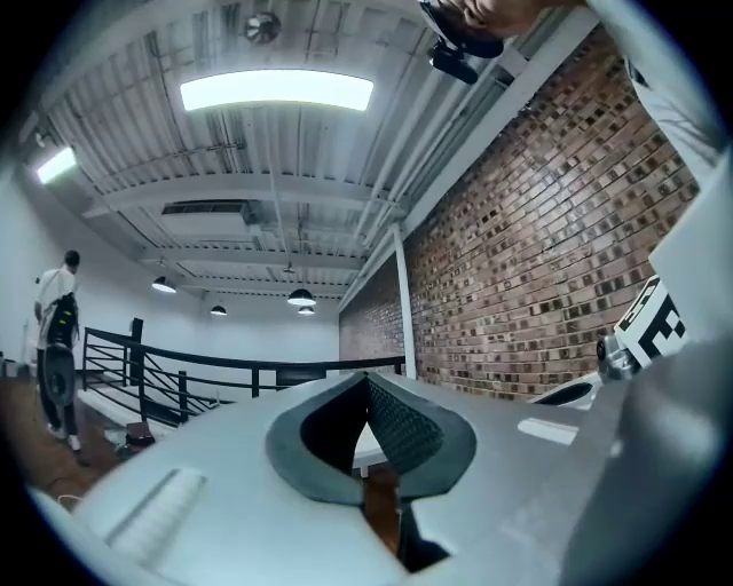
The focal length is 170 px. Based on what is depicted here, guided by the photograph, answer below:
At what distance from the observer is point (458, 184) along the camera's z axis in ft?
4.125

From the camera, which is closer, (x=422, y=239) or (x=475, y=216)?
(x=475, y=216)

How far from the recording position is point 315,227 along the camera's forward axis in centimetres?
263.1

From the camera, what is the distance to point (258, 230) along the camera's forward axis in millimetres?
2188

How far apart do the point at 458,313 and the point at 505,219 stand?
758 millimetres

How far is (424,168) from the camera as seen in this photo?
173.2 cm

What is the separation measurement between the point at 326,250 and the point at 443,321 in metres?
2.857

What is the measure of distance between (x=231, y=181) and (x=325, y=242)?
1891 mm

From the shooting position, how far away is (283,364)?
145.9 cm

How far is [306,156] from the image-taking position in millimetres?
1572

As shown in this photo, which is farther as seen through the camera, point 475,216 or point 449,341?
point 449,341

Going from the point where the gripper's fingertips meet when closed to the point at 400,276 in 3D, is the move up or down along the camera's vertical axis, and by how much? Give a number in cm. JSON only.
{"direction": "up", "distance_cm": 20.9}

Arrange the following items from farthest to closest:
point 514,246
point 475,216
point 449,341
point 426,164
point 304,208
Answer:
1. point 304,208
2. point 426,164
3. point 449,341
4. point 475,216
5. point 514,246

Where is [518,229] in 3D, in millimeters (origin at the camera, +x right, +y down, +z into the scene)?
(900, -364, 805)

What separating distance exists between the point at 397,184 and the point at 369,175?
54.0 cm

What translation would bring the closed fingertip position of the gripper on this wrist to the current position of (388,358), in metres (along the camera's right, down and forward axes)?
(0.226, 0.675, 1.651)

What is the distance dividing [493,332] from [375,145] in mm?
2034

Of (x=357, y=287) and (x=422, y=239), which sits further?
(x=357, y=287)

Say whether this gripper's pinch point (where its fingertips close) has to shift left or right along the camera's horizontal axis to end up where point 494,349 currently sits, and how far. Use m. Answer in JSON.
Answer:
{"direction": "right", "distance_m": 0.808}

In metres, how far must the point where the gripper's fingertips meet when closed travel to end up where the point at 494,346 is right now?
1.197

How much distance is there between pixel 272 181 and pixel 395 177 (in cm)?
141.7

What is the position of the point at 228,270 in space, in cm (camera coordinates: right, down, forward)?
(-396.2, -56.9, 418.0)

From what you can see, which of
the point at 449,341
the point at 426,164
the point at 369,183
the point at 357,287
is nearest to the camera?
the point at 449,341

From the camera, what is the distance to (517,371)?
29.80 inches

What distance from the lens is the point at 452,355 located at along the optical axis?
1277 mm

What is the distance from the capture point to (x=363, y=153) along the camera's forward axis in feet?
5.321

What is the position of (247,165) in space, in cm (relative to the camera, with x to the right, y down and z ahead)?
(-138.2, -146.0, 151.7)
